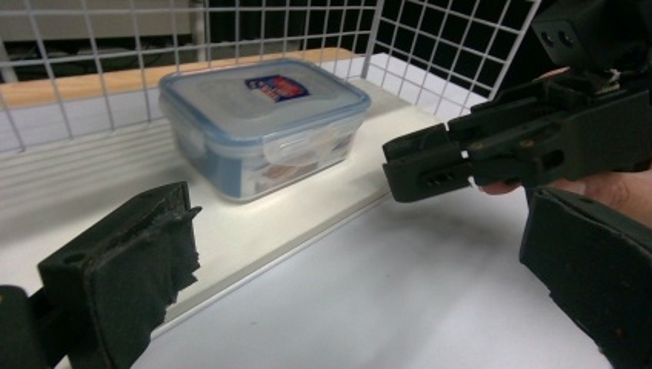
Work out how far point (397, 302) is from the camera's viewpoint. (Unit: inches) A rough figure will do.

7 in

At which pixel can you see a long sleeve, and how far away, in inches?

not in view

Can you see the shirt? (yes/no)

no

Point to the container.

(262, 122)

